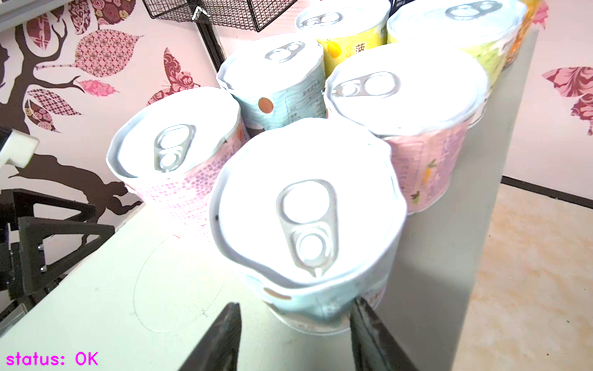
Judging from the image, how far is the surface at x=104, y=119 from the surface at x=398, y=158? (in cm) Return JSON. {"value_cm": 75.8}
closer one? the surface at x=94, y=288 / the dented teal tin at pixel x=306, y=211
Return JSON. {"value": "dented teal tin at pixel x=306, y=211"}
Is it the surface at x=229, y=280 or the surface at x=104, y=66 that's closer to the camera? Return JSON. {"value": "surface at x=229, y=280"}
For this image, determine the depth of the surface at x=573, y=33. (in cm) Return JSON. {"value_cm": 36.2}
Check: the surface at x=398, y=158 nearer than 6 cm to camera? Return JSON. {"value": false}
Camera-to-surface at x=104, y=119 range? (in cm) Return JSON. {"value_cm": 60.5}
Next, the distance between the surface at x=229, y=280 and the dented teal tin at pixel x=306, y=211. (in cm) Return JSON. {"value_cm": 8.1}
